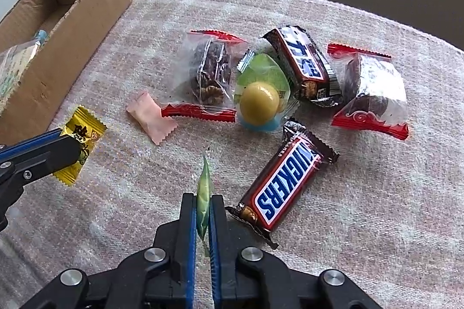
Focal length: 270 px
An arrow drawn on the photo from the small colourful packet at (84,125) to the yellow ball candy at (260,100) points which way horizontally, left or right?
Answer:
Right.
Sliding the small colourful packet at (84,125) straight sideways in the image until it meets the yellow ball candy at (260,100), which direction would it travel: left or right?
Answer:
Right.
